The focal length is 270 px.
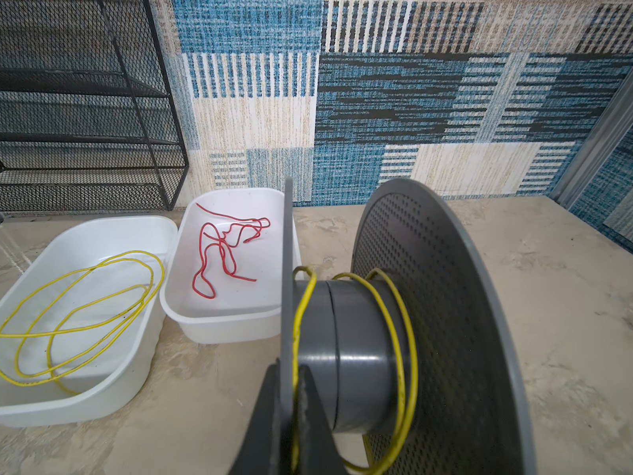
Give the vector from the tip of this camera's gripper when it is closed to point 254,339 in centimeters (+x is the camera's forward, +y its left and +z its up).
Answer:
(22.0, 6.5, -6.6)

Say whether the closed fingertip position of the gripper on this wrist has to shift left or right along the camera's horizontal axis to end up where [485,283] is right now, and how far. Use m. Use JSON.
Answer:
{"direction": "right", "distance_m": 0.059}

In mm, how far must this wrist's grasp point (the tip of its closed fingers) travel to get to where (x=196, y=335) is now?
236

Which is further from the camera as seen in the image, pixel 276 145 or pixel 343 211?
pixel 343 211

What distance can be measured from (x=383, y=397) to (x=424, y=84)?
0.500m

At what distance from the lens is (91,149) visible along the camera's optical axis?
423 millimetres

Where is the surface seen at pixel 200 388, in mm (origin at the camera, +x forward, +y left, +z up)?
(278, 125, -150)

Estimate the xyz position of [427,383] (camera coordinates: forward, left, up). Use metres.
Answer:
(0.111, -0.043, -0.054)

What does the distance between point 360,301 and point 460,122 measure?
1.729ft

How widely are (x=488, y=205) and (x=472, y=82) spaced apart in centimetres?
23.1

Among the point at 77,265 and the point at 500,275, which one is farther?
the point at 500,275

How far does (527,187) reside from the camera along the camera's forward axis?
642 millimetres

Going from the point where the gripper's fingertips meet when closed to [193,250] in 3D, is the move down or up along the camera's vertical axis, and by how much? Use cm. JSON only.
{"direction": "up", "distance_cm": 3.1}

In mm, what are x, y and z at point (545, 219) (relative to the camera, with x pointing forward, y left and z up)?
(562, -440, 33)

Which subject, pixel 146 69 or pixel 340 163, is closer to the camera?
pixel 146 69

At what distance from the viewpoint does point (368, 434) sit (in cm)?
13.8

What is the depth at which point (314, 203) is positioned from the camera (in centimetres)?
57.8

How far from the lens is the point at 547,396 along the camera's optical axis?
12.35 inches

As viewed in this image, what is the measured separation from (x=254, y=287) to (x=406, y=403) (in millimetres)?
287

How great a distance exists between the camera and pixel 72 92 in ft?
1.177

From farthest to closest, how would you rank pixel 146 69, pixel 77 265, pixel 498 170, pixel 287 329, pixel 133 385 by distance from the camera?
pixel 498 170, pixel 146 69, pixel 77 265, pixel 133 385, pixel 287 329

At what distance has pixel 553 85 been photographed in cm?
51.5

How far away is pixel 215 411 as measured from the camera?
264 millimetres

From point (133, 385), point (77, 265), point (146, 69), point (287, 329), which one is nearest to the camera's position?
point (287, 329)

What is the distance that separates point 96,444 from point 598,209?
2.935ft

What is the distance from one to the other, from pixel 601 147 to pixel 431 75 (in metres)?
0.385

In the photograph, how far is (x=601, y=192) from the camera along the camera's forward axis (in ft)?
1.970
